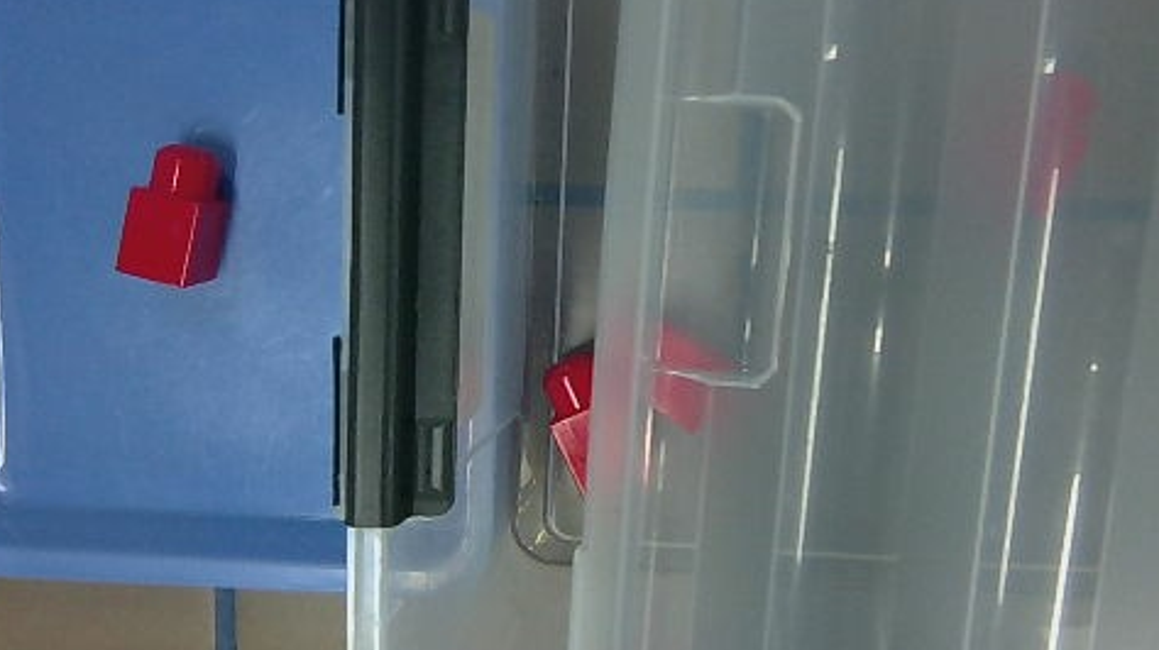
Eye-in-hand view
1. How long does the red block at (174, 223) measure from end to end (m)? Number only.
0.061
